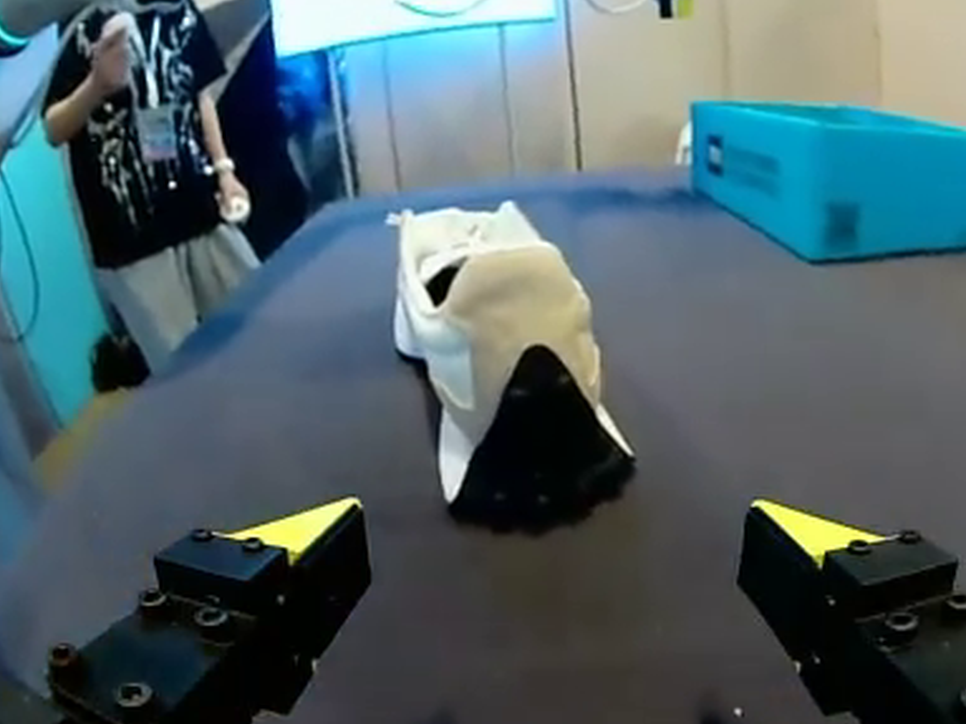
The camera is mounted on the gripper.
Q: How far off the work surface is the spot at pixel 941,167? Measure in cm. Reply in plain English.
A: Relative to the work surface, the height of the spot at pixel 941,167 is 10.4 centimeters.
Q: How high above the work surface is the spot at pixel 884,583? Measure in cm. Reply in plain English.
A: Measured up from the work surface, the spot at pixel 884,583 is at 11.6 centimeters.
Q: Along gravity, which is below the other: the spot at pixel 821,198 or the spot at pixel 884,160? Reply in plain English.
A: Of the spot at pixel 821,198 and the spot at pixel 884,160, the spot at pixel 821,198 is lower.
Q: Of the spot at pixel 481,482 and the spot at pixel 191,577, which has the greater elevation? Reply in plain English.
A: The one that's higher is the spot at pixel 191,577.
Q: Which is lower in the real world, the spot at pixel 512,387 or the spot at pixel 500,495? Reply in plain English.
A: Of the spot at pixel 512,387 and the spot at pixel 500,495, the spot at pixel 500,495 is lower.
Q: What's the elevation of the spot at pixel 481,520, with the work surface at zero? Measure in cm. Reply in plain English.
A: Measured up from the work surface, the spot at pixel 481,520 is at 0.0 centimeters.
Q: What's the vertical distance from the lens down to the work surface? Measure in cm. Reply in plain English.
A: The camera is 18.5 centimeters above the work surface.
